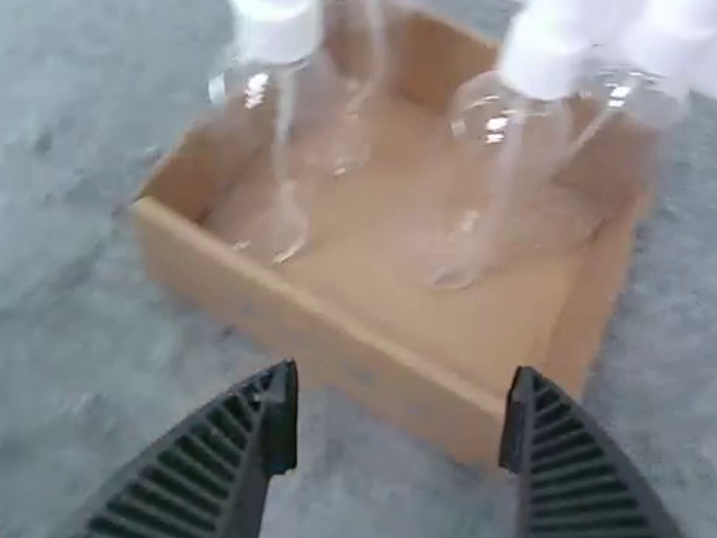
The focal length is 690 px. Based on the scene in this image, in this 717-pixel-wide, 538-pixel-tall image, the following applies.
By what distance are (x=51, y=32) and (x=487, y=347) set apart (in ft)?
0.813

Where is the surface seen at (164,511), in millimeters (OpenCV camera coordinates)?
(-25, 31, 90)

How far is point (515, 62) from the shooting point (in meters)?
0.204

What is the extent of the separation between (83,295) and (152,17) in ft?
0.512

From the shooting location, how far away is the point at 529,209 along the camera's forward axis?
310 mm

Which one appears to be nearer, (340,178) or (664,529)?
(664,529)

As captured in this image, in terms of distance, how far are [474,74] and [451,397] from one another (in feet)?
0.526

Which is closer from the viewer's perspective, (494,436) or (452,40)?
(494,436)

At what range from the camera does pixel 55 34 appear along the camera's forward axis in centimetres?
32.5

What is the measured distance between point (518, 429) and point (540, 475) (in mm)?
16

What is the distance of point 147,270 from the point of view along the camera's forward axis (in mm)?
264

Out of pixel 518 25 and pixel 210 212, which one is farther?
pixel 210 212

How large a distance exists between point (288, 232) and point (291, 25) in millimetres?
110

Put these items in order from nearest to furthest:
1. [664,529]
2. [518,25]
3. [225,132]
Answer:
1. [664,529]
2. [518,25]
3. [225,132]

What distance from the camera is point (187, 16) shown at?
34.7cm

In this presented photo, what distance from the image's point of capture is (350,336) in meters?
0.222

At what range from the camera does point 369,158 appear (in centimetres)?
31.3

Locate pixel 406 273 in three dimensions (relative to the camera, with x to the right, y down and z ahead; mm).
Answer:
(20, 2, 289)

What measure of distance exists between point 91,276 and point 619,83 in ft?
0.701

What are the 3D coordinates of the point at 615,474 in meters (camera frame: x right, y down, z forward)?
(0.037, 0.029, 0.100)

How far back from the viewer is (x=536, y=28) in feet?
0.633

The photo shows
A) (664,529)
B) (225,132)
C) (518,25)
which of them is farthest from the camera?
(225,132)

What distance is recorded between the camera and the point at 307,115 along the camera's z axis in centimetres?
23.4
